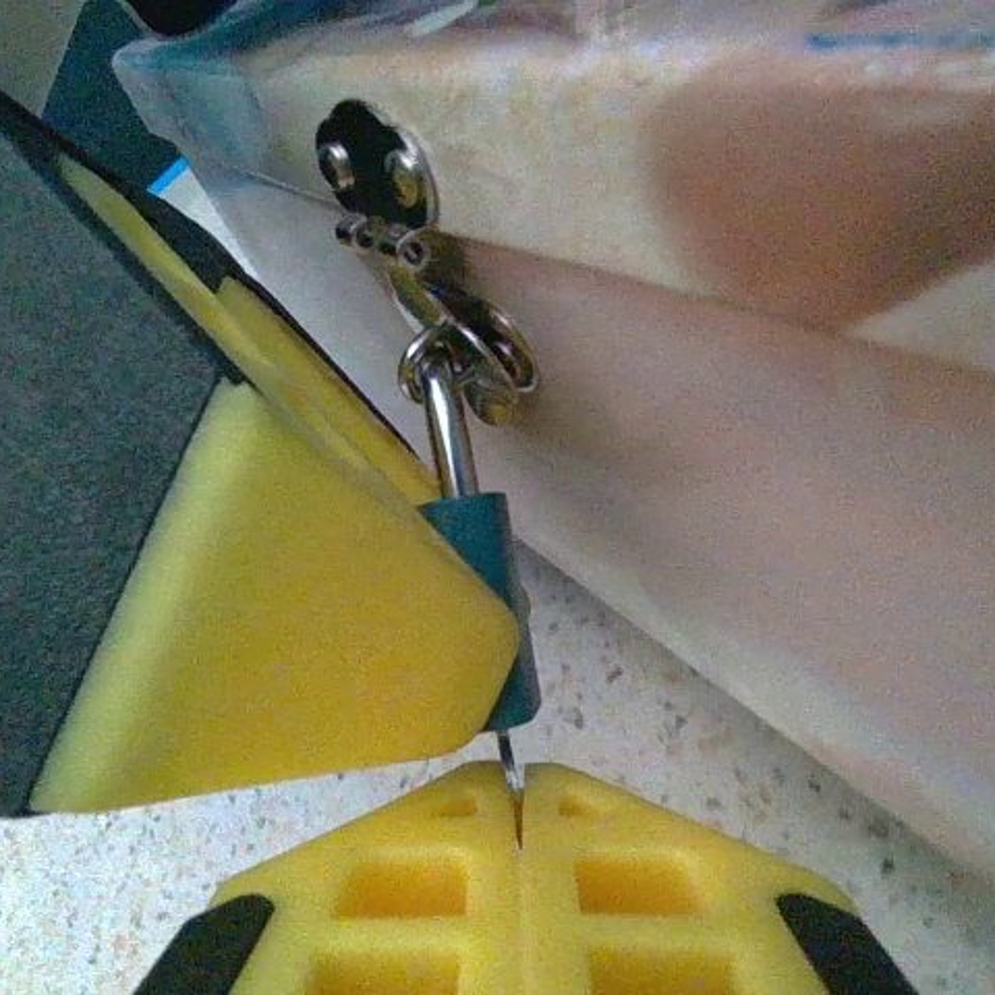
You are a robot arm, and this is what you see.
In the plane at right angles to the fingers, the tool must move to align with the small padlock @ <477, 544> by 5 millimetres left and 31 millimetres up.
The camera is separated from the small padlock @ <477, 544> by 85 millimetres.
